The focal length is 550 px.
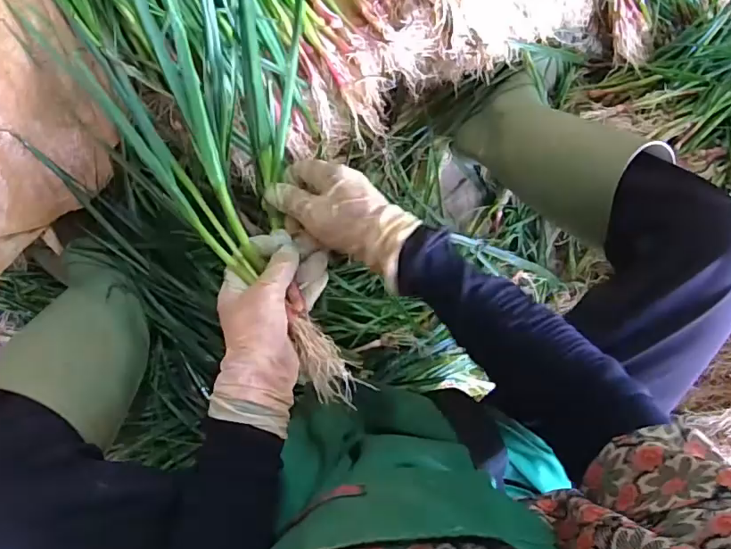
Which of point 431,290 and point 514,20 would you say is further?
point 514,20

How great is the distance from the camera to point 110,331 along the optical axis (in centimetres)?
51.4

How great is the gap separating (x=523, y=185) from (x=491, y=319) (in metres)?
0.32

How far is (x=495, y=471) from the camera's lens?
0.42 metres

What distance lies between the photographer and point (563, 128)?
2.046 feet

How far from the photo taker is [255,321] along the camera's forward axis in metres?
0.41

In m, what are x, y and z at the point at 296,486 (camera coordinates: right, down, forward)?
(-0.054, 0.178, 0.432)

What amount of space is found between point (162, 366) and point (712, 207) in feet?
2.00

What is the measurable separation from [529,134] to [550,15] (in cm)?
20.2

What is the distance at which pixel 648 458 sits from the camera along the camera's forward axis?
27.0cm

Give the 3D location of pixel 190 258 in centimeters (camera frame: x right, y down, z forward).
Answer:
(-21.3, -1.7, 64.6)

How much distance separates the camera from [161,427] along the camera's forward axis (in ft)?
1.99

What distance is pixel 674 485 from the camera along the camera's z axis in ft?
0.81

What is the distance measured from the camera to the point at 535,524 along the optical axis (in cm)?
27.6

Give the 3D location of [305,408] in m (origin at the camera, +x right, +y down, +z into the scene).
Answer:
(-0.056, 0.131, 0.522)

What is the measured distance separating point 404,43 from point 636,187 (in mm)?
297

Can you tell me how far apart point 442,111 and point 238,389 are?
50.0 cm

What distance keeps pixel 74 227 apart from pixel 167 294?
0.461 feet

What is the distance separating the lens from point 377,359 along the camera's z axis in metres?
0.63
